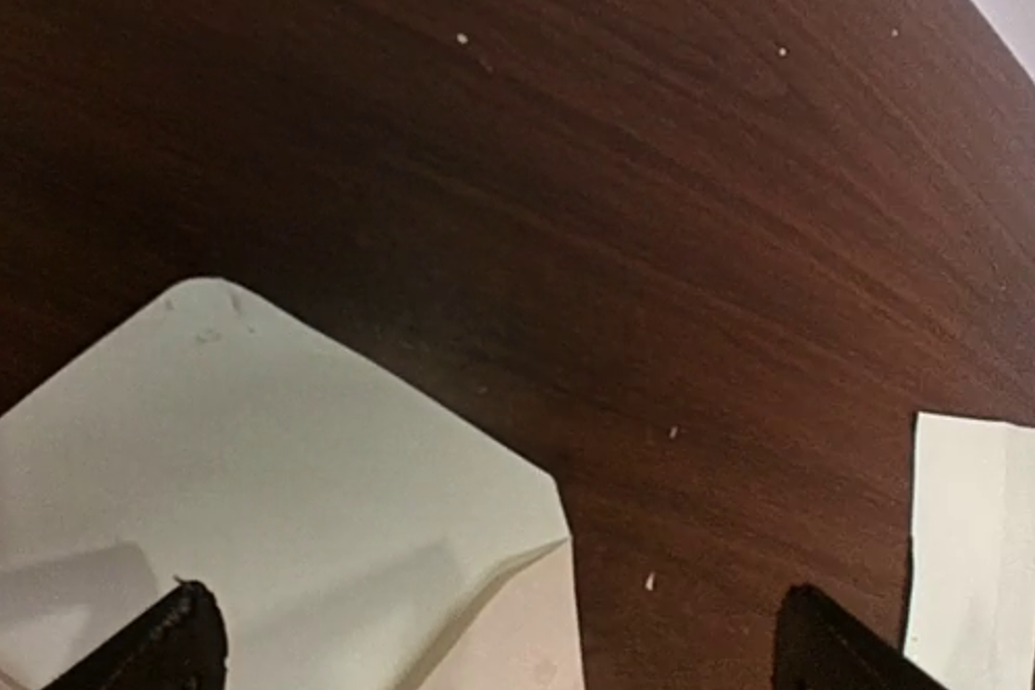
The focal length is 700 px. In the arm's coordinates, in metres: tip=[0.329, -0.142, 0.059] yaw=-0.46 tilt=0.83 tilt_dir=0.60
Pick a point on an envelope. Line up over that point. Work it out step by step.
Envelope: pixel (379, 549)
Going straight down, the gripper lands at: (380, 577)
Error right in the image: about -0.001 m
Error up in the image: about 0.006 m
Image right, in the arm's axes = (cos(yaw), sin(yaw)) = (cos(-0.46), sin(-0.46)) = (0.896, -0.444)
Image up, in the arm's axes = (-sin(yaw), cos(yaw)) = (0.444, 0.896)
Move = error right * image right + error up * image up = -0.001 * (0.896, -0.444) + 0.006 * (0.444, 0.896) = (0.002, 0.006) m
Goal = tip + move = (0.329, -0.142) + (0.002, 0.006) = (0.331, -0.136) m
Length of the move = sqrt(0.002^2 + 0.006^2) = 0.006 m
Already lined up (within 0.02 m)? 0.006 < 0.02, so yes
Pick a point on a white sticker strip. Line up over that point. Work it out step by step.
White sticker strip: pixel (979, 472)
Going straight down, the gripper lands at: (380, 577)
Error right in the image: about 0.295 m
Error up in the image: about 0.008 m
Image right, in the arm's axes = (cos(yaw), sin(yaw)) = (cos(-0.46), sin(-0.46)) = (0.896, -0.444)
Image up, in the arm's axes = (-sin(yaw), cos(yaw)) = (0.444, 0.896)
Move = error right * image right + error up * image up = 0.295 * (0.896, -0.444) + 0.008 * (0.444, 0.896) = (0.268, -0.124) m
Goal = tip + move = (0.329, -0.142) + (0.268, -0.124) = (0.597, -0.266) m
Length of the move = sqrt(0.268^2 + (-0.124)^2) = 0.295 m
Already lined up (within 0.02 m)? 0.295 >= 0.02, so no
